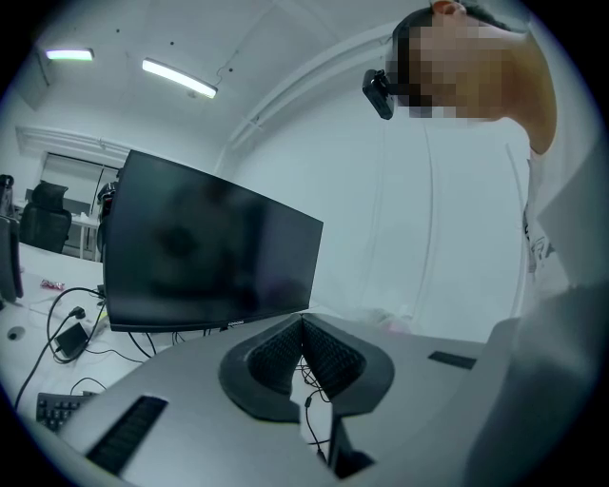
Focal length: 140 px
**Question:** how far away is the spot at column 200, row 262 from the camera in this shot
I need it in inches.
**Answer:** Approximately 11 in.

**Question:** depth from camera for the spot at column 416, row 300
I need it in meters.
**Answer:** Close to 0.60 m.

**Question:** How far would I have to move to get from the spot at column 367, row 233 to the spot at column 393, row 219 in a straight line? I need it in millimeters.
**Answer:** My estimate is 173 mm.

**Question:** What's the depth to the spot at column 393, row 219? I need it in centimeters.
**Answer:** Somewhere near 74 cm.

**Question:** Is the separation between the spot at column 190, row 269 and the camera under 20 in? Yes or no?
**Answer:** yes

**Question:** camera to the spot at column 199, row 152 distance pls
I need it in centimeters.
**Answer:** Close to 225 cm.

